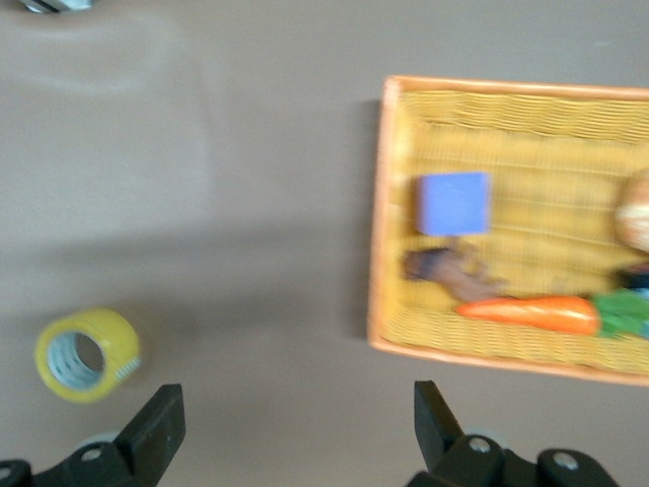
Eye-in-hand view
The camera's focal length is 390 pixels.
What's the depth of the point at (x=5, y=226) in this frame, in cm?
approximately 52.3 centimetres
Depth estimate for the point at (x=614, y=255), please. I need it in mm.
approximately 441 millimetres
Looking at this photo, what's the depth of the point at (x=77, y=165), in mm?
approximately 500 millimetres
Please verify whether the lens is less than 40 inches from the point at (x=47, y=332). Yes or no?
yes
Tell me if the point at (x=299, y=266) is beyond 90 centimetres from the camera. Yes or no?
no
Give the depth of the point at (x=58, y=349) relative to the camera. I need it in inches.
approximately 20.0 inches
